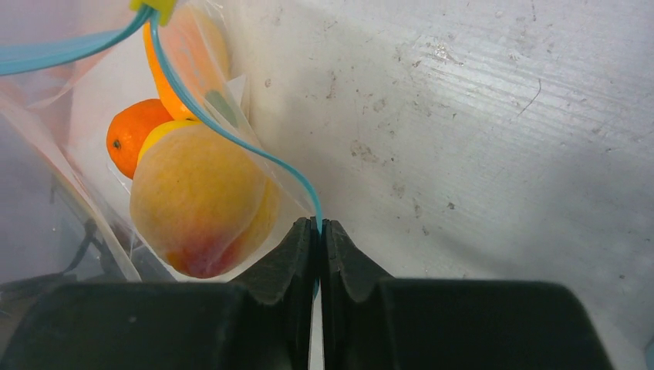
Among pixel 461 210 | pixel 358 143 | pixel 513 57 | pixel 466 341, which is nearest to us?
pixel 466 341

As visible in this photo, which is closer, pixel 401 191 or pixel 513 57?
pixel 513 57

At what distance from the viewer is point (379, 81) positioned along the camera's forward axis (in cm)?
21.2

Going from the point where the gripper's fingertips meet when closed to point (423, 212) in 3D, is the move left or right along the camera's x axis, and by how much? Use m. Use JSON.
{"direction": "right", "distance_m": 0.063}

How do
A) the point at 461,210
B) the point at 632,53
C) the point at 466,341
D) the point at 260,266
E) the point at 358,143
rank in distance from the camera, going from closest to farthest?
1. the point at 466,341
2. the point at 260,266
3. the point at 632,53
4. the point at 461,210
5. the point at 358,143

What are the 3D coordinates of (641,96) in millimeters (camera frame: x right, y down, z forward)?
(138, -38, 144)

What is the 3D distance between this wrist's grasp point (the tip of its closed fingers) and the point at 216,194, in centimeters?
4.8

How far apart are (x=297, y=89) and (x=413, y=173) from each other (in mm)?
108

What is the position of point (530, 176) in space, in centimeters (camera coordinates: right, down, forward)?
(10.6, -0.4, 17.0)

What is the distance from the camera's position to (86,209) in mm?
475

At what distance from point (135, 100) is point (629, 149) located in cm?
43.0

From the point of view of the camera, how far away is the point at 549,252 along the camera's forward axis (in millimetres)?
168

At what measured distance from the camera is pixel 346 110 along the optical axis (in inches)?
8.96

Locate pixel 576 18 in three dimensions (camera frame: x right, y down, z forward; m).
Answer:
(0.117, -0.077, 0.154)

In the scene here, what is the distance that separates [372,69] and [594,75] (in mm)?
114

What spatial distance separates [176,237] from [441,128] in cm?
15.1

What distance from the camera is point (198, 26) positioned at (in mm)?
272

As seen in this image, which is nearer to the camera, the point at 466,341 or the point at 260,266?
the point at 466,341

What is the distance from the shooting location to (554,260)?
0.167 meters

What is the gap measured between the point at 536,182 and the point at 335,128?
12.5 centimetres

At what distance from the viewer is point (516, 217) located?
17.5cm

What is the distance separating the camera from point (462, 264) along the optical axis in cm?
19.3

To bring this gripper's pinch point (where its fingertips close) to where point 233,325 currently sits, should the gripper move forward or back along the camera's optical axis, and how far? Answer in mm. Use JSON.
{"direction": "back", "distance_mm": 112}

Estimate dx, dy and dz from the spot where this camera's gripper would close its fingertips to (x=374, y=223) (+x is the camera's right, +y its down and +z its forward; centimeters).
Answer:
(3.6, 0.8, 7.4)

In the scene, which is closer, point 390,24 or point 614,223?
point 614,223

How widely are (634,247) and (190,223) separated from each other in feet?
0.656

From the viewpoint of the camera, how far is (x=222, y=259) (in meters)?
0.160
